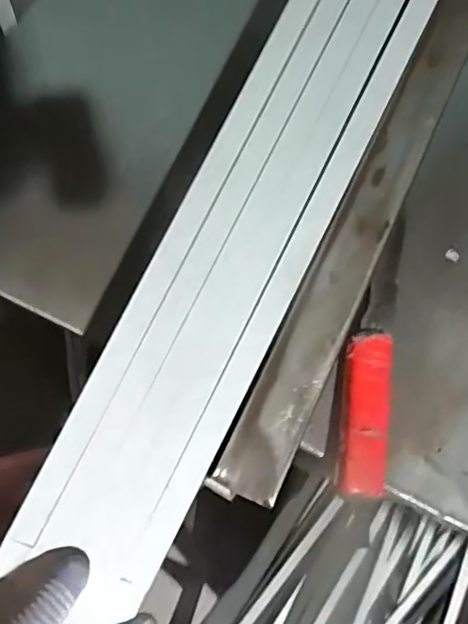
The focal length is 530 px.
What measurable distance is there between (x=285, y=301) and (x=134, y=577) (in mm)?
178

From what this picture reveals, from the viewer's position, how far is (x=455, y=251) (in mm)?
430

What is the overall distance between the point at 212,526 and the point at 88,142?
78.7 centimetres

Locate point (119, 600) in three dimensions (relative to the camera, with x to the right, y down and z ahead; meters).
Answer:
(-0.062, 0.157, 0.286)

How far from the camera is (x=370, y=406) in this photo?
375mm

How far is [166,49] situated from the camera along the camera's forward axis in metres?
0.713

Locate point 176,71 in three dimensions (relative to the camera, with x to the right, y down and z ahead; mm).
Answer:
(-84, -348, 760)

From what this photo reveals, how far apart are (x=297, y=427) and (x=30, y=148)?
305mm

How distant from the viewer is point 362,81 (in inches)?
14.06

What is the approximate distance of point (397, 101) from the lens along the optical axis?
361 mm

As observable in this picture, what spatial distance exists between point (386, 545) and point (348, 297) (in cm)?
89.7

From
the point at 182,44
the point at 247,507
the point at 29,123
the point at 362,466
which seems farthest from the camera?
the point at 247,507

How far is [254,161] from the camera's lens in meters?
0.340

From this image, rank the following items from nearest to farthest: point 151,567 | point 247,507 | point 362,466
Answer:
point 151,567 → point 362,466 → point 247,507

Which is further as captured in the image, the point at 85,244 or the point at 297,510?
the point at 297,510

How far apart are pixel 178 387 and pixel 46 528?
0.107 metres

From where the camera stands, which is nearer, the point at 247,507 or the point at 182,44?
the point at 182,44

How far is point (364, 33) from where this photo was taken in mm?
366

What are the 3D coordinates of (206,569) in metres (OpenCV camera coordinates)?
(-0.050, 0.466, 0.963)

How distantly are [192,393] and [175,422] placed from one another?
0.019 metres

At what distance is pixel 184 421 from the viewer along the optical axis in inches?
12.13

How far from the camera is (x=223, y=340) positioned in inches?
12.36

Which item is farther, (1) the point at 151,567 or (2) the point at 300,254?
(2) the point at 300,254
